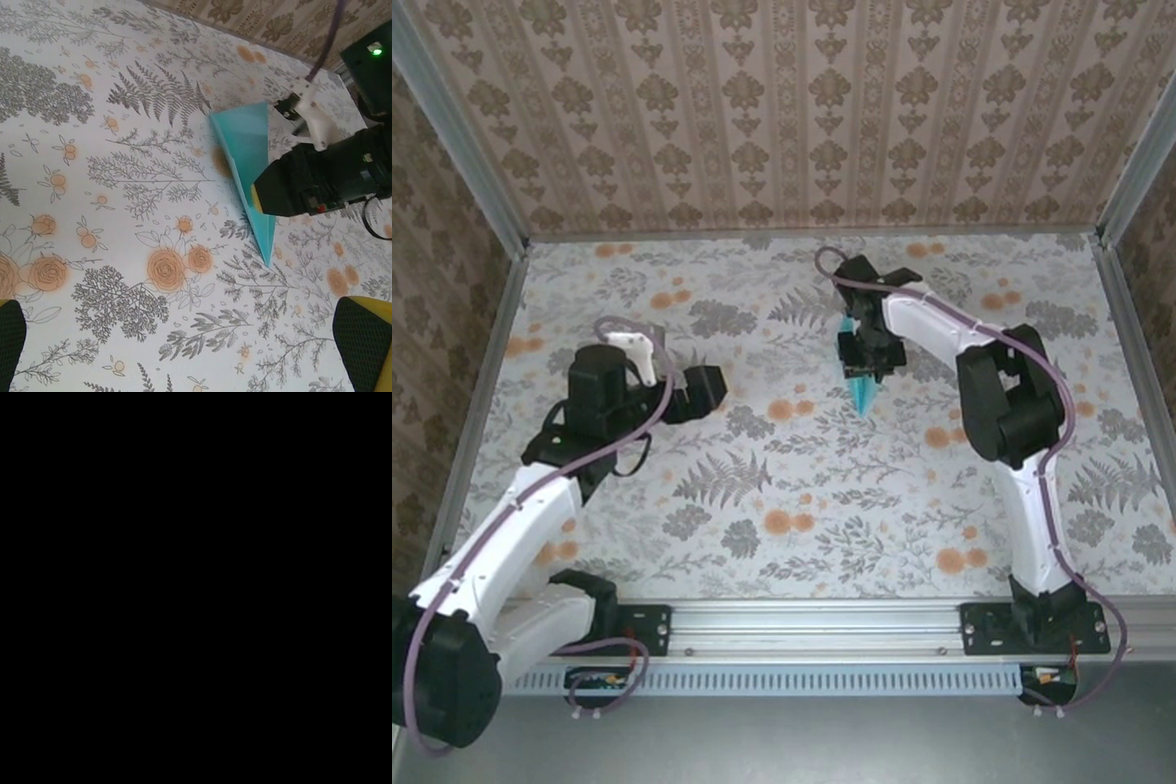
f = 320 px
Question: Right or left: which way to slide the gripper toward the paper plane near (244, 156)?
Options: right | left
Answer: right

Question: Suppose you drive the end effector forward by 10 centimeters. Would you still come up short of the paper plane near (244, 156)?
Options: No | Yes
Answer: Yes

